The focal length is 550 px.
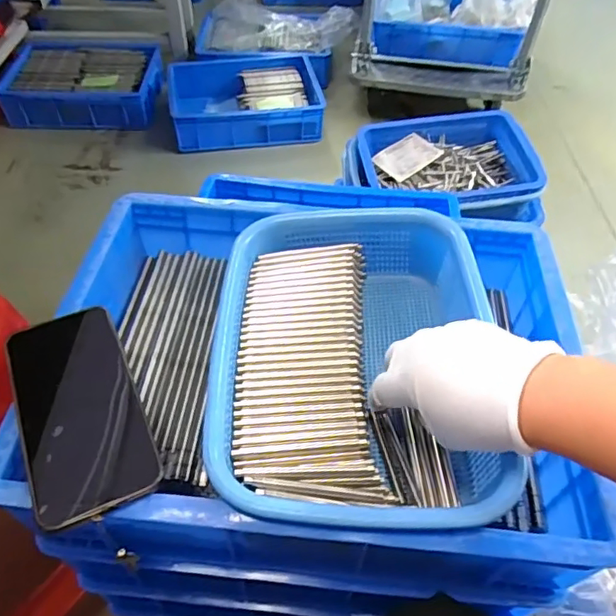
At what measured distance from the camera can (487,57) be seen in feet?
4.799

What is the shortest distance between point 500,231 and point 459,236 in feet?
0.211

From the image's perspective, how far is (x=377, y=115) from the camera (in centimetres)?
161.2

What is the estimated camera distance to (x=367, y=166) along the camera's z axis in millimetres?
972

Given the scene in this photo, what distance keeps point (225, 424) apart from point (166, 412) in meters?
0.093

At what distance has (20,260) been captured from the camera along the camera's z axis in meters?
1.281

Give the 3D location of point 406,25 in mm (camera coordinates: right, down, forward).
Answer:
(253, -728, 1414)

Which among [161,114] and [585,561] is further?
[161,114]

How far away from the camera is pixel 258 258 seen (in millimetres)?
509

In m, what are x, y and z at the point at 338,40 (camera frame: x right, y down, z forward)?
(0.091, -0.809, 1.654)

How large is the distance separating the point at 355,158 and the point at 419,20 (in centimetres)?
67.5

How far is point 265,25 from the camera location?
1691 millimetres

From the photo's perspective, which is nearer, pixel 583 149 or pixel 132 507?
pixel 132 507

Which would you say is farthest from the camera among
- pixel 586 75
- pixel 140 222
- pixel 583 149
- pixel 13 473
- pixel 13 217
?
pixel 586 75

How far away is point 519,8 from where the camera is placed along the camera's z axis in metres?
1.424

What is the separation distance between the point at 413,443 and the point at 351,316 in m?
0.116

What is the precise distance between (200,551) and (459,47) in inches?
56.88

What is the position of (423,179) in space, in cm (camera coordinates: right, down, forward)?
(21.4, -23.7, 101.1)

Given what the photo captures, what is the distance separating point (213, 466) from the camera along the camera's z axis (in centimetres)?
34.6

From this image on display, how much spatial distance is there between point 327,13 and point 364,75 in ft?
1.092

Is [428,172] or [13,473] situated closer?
[13,473]

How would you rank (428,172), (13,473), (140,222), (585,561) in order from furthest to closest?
(428,172), (140,222), (13,473), (585,561)

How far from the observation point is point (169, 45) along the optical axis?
162.4 centimetres
